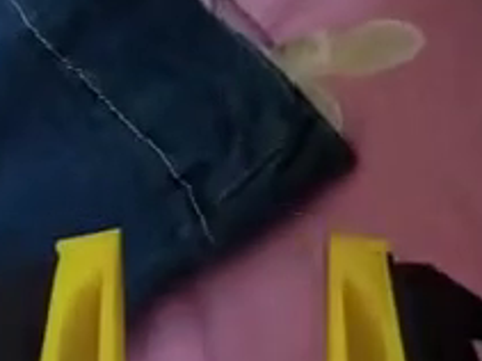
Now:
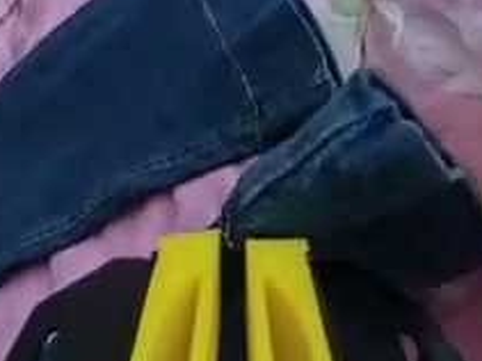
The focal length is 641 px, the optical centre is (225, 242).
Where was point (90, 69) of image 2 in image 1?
out of view
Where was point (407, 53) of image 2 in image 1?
out of view
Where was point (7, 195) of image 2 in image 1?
out of view
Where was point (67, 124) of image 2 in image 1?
out of view
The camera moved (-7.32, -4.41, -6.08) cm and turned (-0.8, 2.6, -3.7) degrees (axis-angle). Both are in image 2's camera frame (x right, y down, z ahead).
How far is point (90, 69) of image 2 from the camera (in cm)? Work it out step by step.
Match in image 1: out of view, so can't triangulate
Depth ≈ 42.6 cm
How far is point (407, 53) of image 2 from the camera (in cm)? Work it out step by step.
Match in image 1: out of view, so can't triangulate
Depth ≈ 29.5 cm
